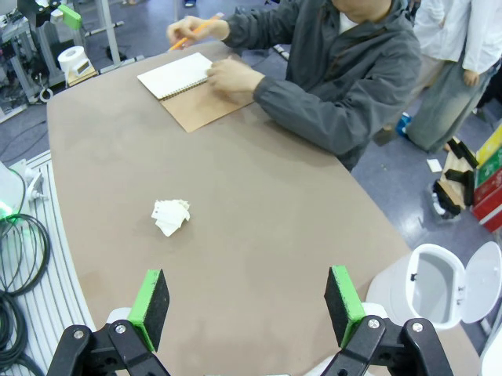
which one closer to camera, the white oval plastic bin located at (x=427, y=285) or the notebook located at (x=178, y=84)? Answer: The white oval plastic bin.
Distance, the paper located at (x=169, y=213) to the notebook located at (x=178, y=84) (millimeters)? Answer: 402 mm.
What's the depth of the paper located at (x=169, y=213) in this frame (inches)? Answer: 19.0 in.
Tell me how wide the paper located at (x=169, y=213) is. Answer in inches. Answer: 2.6 in.
